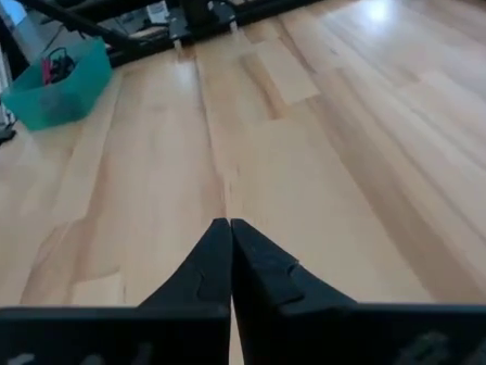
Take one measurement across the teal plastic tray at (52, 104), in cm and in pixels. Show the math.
Actual size ≈ 18.8 cm
Edges: (9, 110), (110, 67)
Size in the image = √((110 − 9)² + (110 − 67)²) = 110 px
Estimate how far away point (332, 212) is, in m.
0.274
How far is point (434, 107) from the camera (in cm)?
33.1
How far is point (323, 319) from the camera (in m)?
0.045
